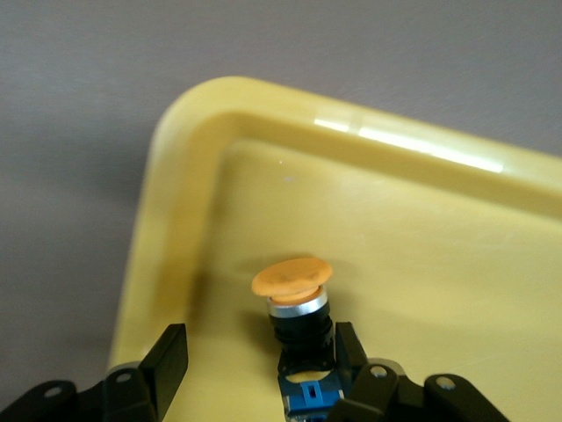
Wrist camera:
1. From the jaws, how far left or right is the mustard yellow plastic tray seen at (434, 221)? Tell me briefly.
Maybe 8.9cm to the right.
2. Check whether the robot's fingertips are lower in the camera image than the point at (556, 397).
No.
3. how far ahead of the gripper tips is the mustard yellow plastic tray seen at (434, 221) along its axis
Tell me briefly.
1.5cm.
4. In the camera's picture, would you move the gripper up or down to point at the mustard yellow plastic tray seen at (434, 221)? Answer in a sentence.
Nudge it up.
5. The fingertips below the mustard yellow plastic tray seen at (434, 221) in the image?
Yes.
